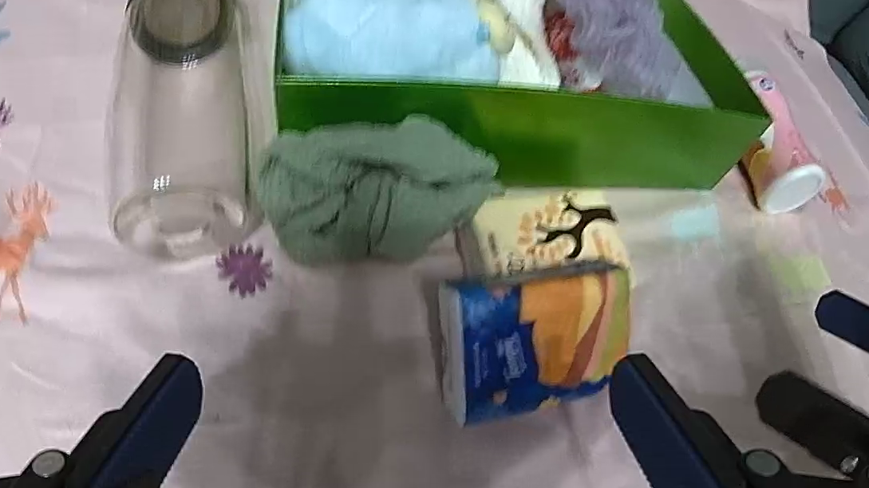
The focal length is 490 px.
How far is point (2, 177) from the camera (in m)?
0.19
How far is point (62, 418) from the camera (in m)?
0.14
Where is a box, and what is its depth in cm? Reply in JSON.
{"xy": [512, 144], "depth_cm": 21.5}
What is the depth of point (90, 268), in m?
0.18
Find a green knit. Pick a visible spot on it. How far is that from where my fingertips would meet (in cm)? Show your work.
Where the fingertips would meet: pixel (410, 348), depth ≈ 13.1 cm
Green knit: pixel (370, 200), depth ≈ 19.8 cm
Ahead = object depth - fingertip depth = 19.8 - 13.1 = 6.7 cm
Right of the fingertips ≈ -1.6 cm
Down from the fingertips ≈ -4.3 cm
Straight-line distance = √(ahead² + right² + down²) = √(6.7² + (-1.6)² + (-4.3)²) = 8.1 cm
